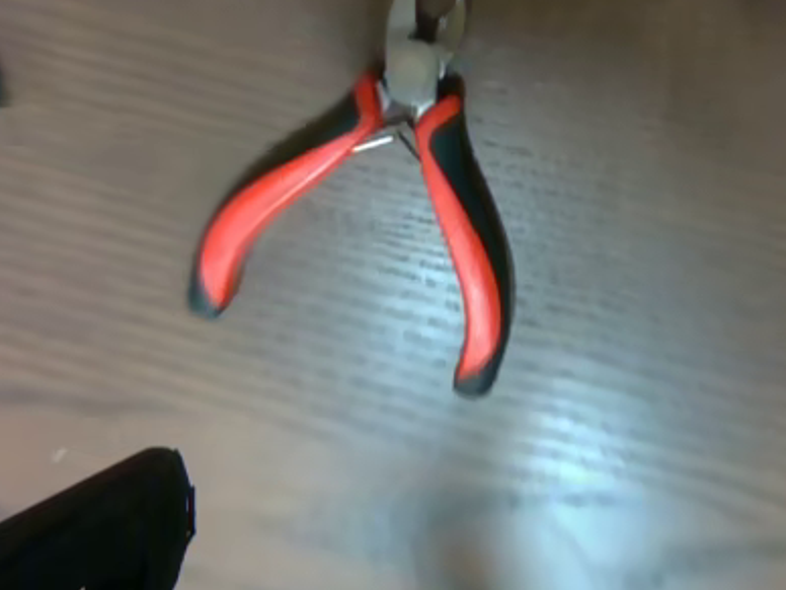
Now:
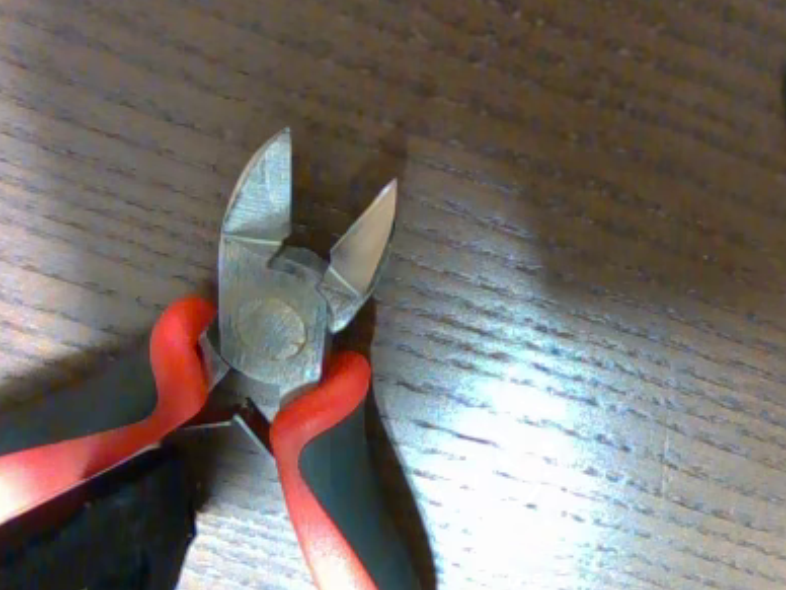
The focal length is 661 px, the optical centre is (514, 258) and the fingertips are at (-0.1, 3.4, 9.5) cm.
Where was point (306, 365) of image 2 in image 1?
[429, 91]
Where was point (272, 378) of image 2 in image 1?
[413, 101]
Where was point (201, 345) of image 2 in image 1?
[377, 89]
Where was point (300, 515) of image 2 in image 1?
[431, 174]
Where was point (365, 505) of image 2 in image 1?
[461, 174]
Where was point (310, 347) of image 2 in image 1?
[430, 84]
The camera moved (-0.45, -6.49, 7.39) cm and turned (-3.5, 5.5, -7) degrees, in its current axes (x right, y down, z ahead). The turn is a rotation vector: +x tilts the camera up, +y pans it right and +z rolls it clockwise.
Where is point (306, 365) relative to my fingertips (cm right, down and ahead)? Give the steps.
Match in image 1: (429, 91)
Lens distortion: small
With the camera's turn undone = (429, 91) rotated by (3.5, -5.5, 7) degrees = (386, 31)
Shift in y = 31 - 365 = -334 px
Pixels from centre = 31 - 258 = -227 px
Depth = (focal length * move down - pixels from centre * move ahead) / shift = (661 * (-6.49) - (-227) * 7.39) / (-334) = (-4289.89 - (-1677.53)) / (-334) = -2612.36 / (-334) = 7.8 cm
Right of the camera = (x - centre x) * depth / focal length = (306 - 514) * 7.8 / 661 = -2.5 cm
Down from the camera = (y - centre y) * depth / focal length = (365 - 258) * 7.8 / 661 = 1.3 cm
Offset = (right, down, depth) - fingertips = (-2.5, 1.3, 7.8) - (-0.1, 3.4, 9.5) = (-2.4, -2.1, -1.7) cm
Between the fingers? no
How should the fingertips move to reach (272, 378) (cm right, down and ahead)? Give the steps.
Match in image 1: (413, 101)
Lens distortion: small
With the camera's turn undone = (413, 101) rotated by (3.5, -5.5, 7) degrees = (368, 39)
Shift in y = 39 - 378 = -339 px
Pixels from centre = 39 - 258 = -219 px
Depth = (focal length * move down - pixels from centre * move ahead) / shift = (661 * (-6.49) - (-219) * 7.39) / (-339) = (-4289.89 - (-1618.41)) / (-339) = -2671.48 / (-339) = 7.9 cm
Right of the camera = (x - centre x) * depth / focal length = (272 - 514) * 7.9 / 661 = -2.9 cm
Down from the camera = (y - centre y) * depth / focal length = (378 - 258) * 7.9 / 661 = 1.4 cm
Offset = (right, down, depth) - fingertips = (-2.9, 1.4, 7.9) - (-0.1, 3.4, 9.5) = (-2.8, -2.0, -1.6) cm
Between the fingers? no
